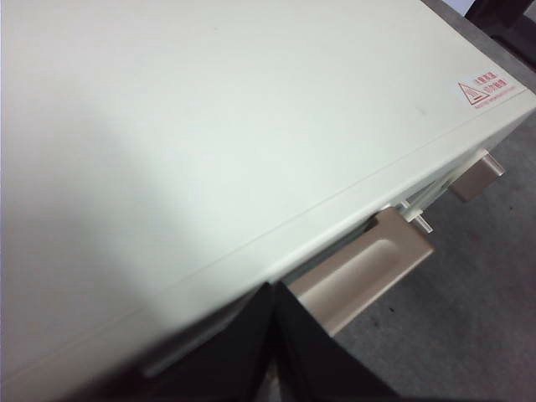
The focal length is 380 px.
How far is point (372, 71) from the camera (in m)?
0.194
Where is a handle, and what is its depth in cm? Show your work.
Pixel: (360, 271)
Opposite edges: (343, 247), (382, 293)
Apparent size = √((382 − 343)² + (293 − 247)²) = 60 px
Physical size ≈ 2.2 cm
Distance from the camera = focal length × physical size / apparent size = 380 × 2.2 / 60 = 13.9 cm
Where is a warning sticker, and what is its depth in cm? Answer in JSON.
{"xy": [486, 91], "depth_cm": 21.4}
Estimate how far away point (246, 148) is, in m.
0.146
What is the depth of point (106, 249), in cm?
11.3
